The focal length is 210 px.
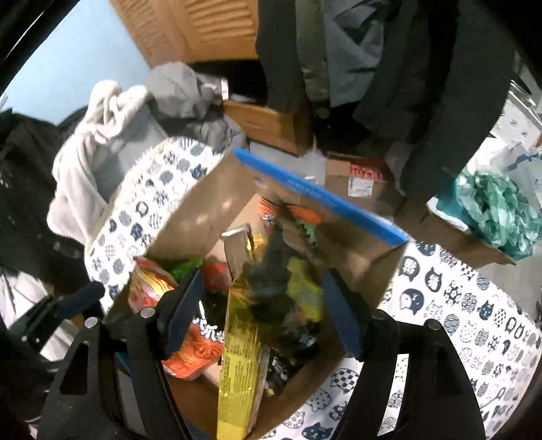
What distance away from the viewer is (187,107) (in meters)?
0.598

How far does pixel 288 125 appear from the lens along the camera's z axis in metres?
0.662

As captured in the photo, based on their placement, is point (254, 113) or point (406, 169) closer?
point (406, 169)

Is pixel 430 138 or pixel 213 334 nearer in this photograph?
pixel 213 334

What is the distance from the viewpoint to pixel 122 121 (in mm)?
326

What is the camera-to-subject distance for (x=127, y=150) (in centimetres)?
39.7

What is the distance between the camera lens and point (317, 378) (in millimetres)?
140

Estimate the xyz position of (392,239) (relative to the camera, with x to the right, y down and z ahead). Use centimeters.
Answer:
(12.5, 1.9, 17.2)

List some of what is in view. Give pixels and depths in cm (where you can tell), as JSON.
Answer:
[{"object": "long yellow pack", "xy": [241, 355], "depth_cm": 14.0}, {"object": "green plastic bag", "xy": [495, 210]}, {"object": "black-and-yellow snack bag", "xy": [288, 284]}]

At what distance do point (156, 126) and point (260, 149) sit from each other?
0.518 m

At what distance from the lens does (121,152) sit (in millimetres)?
386

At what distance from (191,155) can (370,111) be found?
408mm

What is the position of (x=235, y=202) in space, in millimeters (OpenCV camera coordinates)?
(-40, -25, 312)

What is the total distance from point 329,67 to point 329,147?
371 mm

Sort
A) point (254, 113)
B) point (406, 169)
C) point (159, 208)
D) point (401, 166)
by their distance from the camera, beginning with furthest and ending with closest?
point (254, 113) > point (401, 166) > point (159, 208) > point (406, 169)

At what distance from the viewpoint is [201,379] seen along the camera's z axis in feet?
0.773

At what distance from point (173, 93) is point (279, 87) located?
365 mm

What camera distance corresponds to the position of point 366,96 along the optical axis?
360 millimetres
